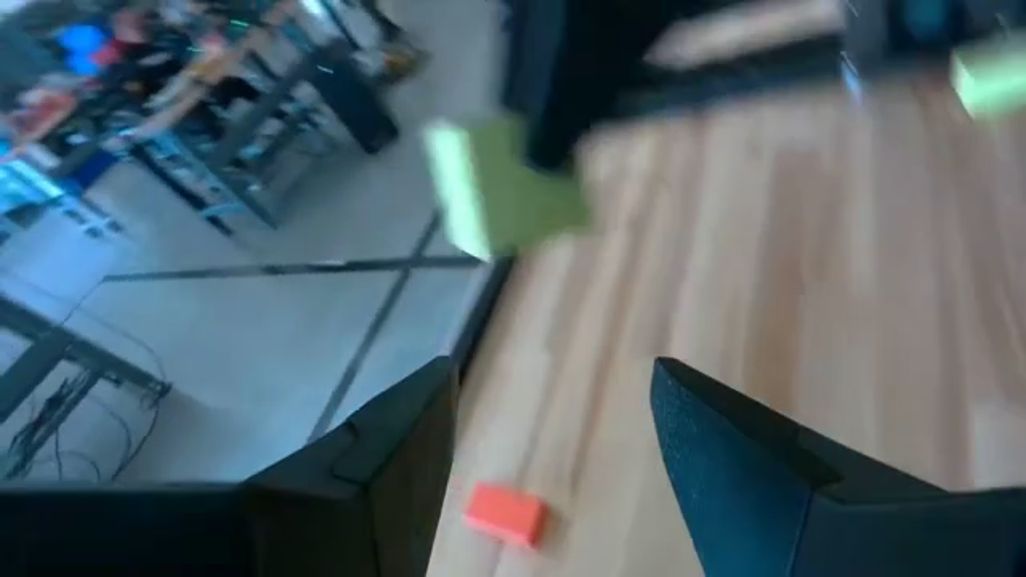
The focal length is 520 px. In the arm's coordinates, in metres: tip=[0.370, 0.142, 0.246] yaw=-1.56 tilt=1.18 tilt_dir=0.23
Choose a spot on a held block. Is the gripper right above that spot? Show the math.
Held block: pixel (500, 189)
Spot straight below the gripper: below the picture
Offset right in the picture ≈ -0.004 m
Offset up in the picture ≈ 0.045 m
Picture right, in the arm's axes = (cos(yaw), sin(yaw)) = (cos(-1.56), sin(-1.56)) = (0.011, -1.000)
Picture up, in the arm's axes = (-sin(yaw), cos(yaw)) = (1.000, 0.011)
Move = offset right × picture right + offset up × picture up = -0.004 × (0.011, -1.000) + 0.045 × (1.000, 0.011) = (0.045, 0.004) m
Target = tip + move = (0.370, 0.142) + (0.045, 0.004) = (0.415, 0.146) m
Distance to move = √(0.045² + 0.004²) = 0.045 m
Lined up (within 0.02 m)? 0.045 ≥ 0.02, so no
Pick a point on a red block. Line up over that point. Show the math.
Red block: pixel (505, 513)
Spot straight below the gripper: below the picture
Offset right in the picture ≈ -0.155 m
Offset up in the picture ≈ 0.087 m
Picture right, in the arm's axes = (cos(yaw), sin(yaw)) = (cos(-1.56), sin(-1.56)) = (0.011, -1.000)
Picture up, in the arm's axes = (-sin(yaw), cos(yaw)) = (1.000, 0.011)
Move = offset right × picture right + offset up × picture up = -0.155 × (0.011, -1.000) + 0.087 × (1.000, 0.011) = (0.085, 0.156) m
Target = tip + move = (0.370, 0.142) + (0.085, 0.156) = (0.455, 0.298) m
Distance to move = √(0.085² + 0.156²) = 0.178 m
Lined up already (within 0.02 m)? 0.178 ≥ 0.02, so no
